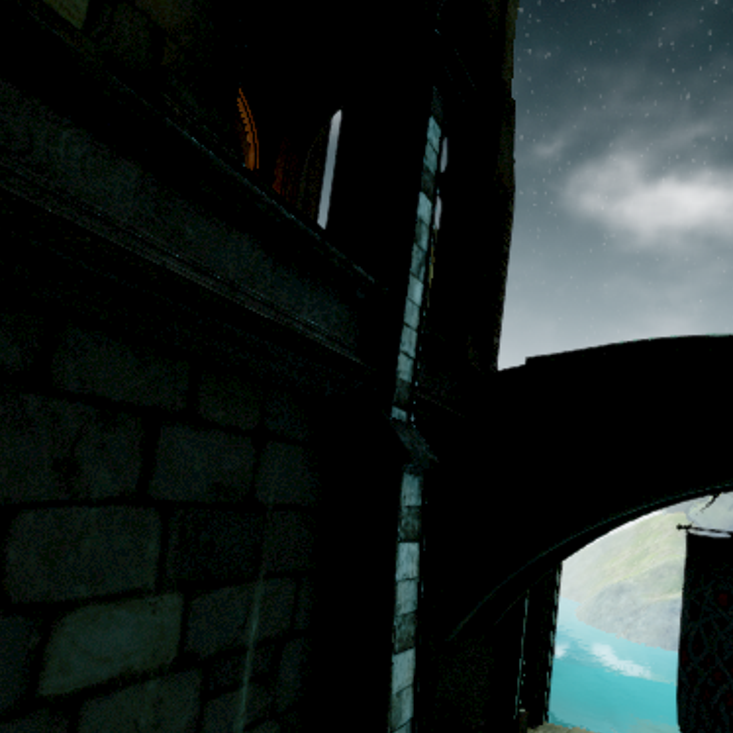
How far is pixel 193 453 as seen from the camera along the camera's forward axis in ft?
15.8

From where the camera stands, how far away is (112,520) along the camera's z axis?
165 inches

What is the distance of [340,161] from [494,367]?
424cm

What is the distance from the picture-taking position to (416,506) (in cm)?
680

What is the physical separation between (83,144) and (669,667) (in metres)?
57.2

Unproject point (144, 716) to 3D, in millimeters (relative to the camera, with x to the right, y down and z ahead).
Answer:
(-1525, 2453, 4369)

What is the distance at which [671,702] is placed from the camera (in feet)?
141

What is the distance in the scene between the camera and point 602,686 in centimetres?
4614

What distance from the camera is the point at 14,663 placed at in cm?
364

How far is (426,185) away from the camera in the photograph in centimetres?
748

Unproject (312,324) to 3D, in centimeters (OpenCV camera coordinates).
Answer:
(-45, -35, 596)

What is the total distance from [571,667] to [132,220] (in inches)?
2292

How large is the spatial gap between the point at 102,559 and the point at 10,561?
1.91 ft

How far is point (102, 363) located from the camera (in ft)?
13.7

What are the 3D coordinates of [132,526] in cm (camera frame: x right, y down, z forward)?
(-152, 109, 433)

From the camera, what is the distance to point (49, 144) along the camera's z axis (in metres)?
3.87

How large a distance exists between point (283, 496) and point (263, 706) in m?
1.88
